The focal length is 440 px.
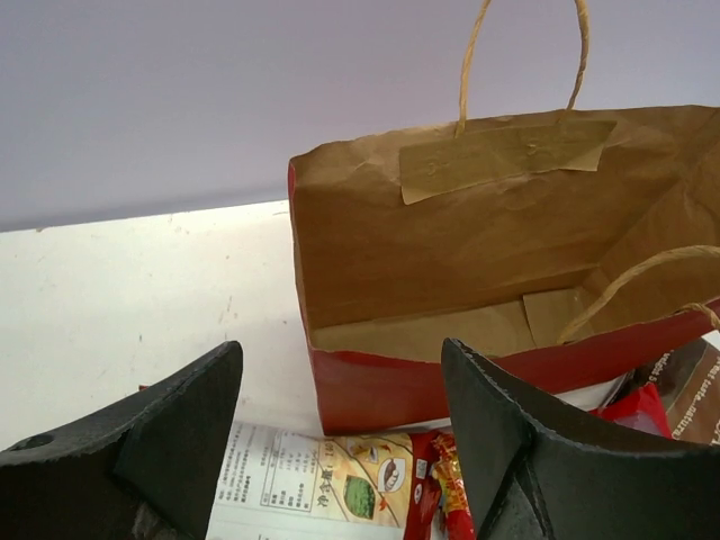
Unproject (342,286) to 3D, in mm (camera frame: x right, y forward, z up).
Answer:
(-22, 394, -11)

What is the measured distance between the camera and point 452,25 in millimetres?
407

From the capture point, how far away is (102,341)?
45.8 centimetres

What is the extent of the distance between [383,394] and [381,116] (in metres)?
0.333

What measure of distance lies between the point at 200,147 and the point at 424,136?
30.5cm

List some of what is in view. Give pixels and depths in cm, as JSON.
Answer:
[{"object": "white-yellow-red packet", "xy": [309, 484], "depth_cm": 33.9}]

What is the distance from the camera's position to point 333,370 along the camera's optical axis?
219mm

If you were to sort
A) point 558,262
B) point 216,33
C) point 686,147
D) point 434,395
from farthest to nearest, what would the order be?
point 558,262 > point 216,33 > point 686,147 > point 434,395

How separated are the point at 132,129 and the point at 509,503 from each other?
47.9 cm

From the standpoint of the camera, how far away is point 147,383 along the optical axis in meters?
0.440

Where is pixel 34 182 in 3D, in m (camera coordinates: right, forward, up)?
(-0.362, 0.470, 0.099)

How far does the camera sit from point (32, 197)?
0.487 meters

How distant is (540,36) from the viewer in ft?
1.434

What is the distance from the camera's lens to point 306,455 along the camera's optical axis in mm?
350

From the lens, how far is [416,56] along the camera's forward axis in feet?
1.410

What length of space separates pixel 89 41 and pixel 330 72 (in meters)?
0.204

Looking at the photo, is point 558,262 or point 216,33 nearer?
point 216,33

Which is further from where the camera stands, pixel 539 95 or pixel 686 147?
pixel 539 95
